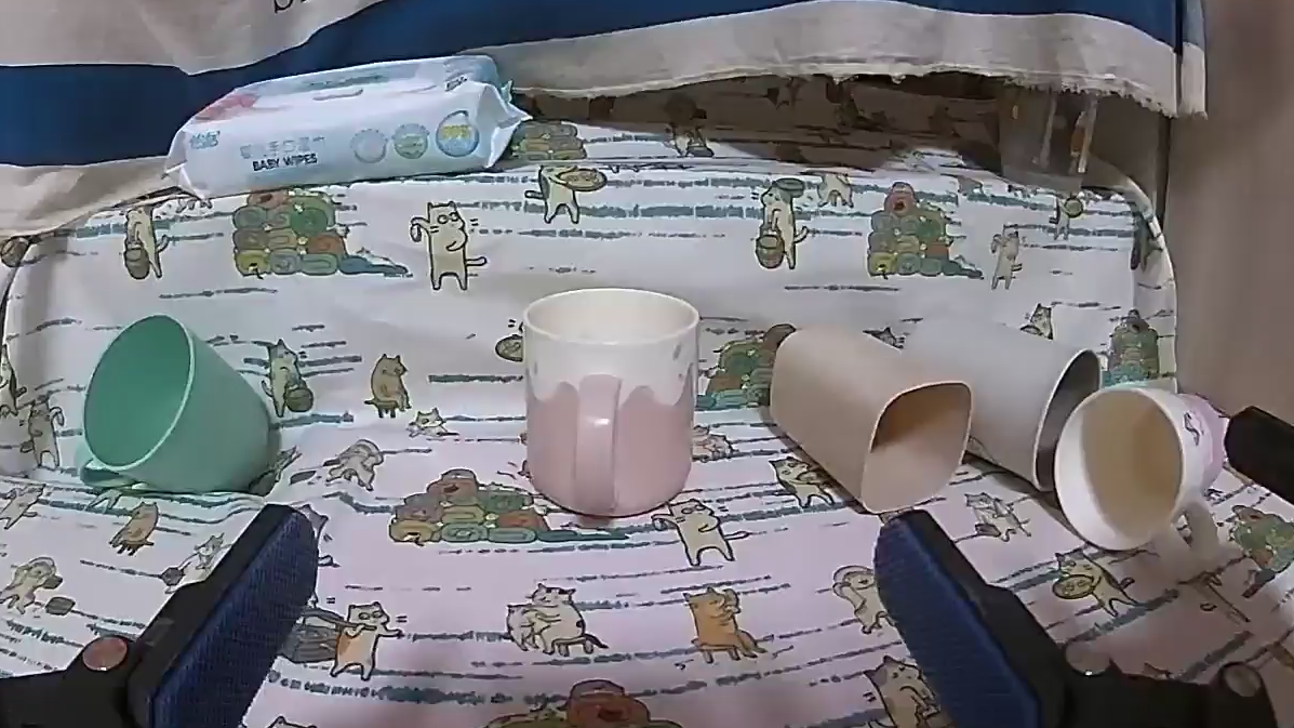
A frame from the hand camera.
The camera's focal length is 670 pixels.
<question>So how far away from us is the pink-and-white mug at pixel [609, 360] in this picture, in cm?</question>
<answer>27.7 cm</answer>
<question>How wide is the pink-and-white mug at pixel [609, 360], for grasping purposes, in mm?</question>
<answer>76 mm</answer>
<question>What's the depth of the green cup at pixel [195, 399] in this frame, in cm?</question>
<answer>28.9 cm</answer>
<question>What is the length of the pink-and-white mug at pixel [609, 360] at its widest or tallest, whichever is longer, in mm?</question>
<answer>116 mm</answer>
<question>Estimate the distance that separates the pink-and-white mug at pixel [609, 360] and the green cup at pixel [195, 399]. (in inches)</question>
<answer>8.1 in</answer>
